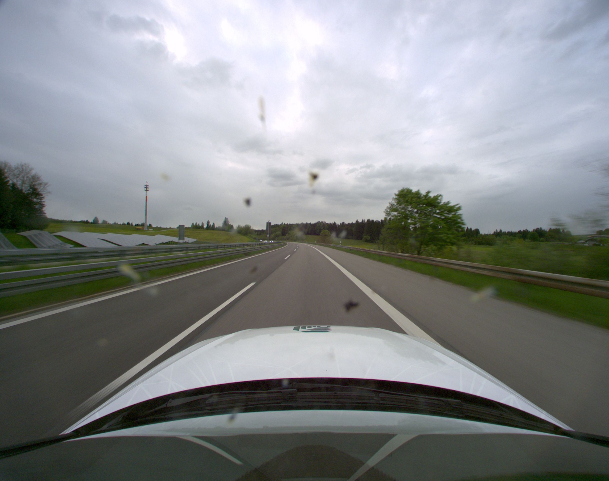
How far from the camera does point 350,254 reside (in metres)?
24.6

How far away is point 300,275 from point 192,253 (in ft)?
34.0

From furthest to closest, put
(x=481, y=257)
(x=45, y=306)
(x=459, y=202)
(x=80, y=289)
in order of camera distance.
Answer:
(x=459, y=202)
(x=481, y=257)
(x=80, y=289)
(x=45, y=306)

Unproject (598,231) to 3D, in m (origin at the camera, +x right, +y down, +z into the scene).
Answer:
(11.25, -0.29, 8.84)

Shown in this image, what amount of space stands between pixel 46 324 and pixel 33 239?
295ft

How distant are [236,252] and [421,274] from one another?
1663cm

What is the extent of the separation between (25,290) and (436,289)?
1076 cm

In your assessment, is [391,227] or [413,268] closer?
[413,268]

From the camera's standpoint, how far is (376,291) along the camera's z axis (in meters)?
6.60

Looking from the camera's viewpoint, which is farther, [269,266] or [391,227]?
[391,227]

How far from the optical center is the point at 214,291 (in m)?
7.28

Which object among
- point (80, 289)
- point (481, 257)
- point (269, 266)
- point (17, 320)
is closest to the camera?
point (17, 320)

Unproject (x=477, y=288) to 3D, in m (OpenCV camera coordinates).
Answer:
(4.98, 1.45, 6.72)

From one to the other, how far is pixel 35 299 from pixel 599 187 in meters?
19.6

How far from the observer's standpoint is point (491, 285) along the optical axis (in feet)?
22.1

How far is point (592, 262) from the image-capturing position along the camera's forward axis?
9.44m

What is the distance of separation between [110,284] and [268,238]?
42.5m

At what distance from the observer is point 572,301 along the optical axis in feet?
15.2

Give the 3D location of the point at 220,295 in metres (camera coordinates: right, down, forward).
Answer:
(-2.53, 1.60, 6.55)

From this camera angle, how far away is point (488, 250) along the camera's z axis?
50.3 feet

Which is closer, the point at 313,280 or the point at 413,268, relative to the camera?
the point at 313,280

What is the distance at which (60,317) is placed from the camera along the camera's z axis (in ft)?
15.9

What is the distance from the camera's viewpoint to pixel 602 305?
14.2ft
